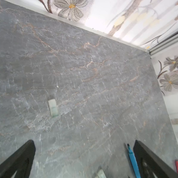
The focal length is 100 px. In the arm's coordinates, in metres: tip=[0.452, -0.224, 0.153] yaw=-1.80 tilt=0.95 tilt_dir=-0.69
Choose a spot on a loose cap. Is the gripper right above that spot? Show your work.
Loose cap: pixel (53, 107)
Going straight down, the gripper lands at: (47, 136)
Gap right in the picture: about 0.005 m
Gap up in the picture: about 0.054 m
Picture right, in the arm's axes = (cos(yaw), sin(yaw)) = (cos(-1.80), sin(-1.80)) = (-0.227, -0.974)
Picture up, in the arm's axes = (-sin(yaw), cos(yaw)) = (0.974, -0.227)
Move = gap right * picture right + gap up * picture up = 0.005 * (-0.227, -0.974) + 0.054 * (0.974, -0.227) = (0.051, -0.017) m
Target = tip + move = (0.452, -0.224) + (0.051, -0.017) = (0.503, -0.241) m
Length of the move = sqrt(0.051^2 + (-0.017)^2) = 0.054 m
Lined up (within 0.02 m)? 0.054 >= 0.02, so no
